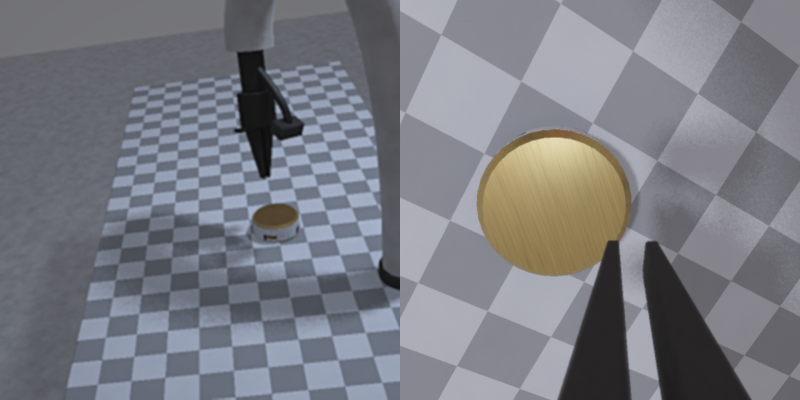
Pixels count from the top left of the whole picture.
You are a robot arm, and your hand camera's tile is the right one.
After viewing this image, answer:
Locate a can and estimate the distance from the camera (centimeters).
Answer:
[553, 201], 18.3 centimeters

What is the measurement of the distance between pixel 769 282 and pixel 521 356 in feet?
0.628

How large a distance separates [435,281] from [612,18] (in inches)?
7.81

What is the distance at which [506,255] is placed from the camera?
0.618 ft

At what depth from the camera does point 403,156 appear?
0.658ft

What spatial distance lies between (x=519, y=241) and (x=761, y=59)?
184mm

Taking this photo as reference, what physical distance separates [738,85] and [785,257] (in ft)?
0.430

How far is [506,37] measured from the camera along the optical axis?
189 mm

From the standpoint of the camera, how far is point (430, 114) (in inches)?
7.71

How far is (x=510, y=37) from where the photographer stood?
190 millimetres

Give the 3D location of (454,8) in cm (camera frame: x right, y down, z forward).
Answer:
(-8.0, -10.5, 18.2)

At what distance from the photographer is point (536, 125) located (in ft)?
0.672

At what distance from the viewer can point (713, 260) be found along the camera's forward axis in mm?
246

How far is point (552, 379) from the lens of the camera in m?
0.257

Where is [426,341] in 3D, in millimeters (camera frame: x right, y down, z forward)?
(-119, 97, 236)
